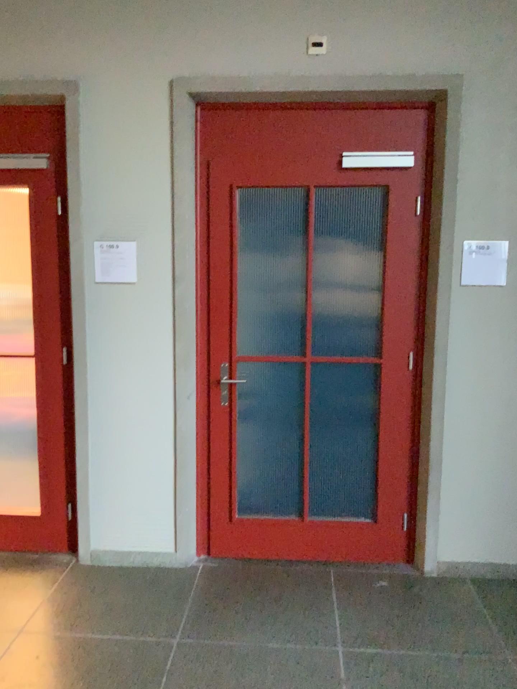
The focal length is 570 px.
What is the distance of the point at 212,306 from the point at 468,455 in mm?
1503

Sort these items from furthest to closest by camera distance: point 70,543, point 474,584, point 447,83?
point 70,543, point 474,584, point 447,83

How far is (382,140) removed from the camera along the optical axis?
111 inches

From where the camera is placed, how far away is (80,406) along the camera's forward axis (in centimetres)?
300

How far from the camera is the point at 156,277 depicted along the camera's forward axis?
9.49ft

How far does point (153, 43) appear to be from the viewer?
2.76 metres

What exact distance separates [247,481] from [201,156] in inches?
67.5

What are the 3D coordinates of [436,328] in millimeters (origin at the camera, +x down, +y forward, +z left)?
(-43, 2848, -888)

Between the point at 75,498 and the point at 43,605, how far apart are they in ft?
1.83

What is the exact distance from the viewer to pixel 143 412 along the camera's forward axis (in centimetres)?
298

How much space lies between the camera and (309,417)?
2990 mm

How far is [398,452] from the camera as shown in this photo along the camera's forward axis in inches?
117

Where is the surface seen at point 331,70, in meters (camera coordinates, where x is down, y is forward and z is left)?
(-1.27, 2.73, -0.35)

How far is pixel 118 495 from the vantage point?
303 cm

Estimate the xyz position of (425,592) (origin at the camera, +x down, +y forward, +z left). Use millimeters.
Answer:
(1252, 2812, -824)

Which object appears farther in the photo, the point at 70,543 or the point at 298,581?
the point at 70,543

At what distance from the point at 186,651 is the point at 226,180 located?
7.06ft

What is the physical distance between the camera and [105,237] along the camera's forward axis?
114 inches

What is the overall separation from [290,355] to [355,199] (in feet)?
2.81

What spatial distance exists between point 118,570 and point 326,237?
204 cm

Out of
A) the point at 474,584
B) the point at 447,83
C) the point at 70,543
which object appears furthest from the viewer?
the point at 70,543

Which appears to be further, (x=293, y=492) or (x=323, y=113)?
(x=293, y=492)

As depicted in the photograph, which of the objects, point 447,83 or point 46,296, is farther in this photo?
point 46,296
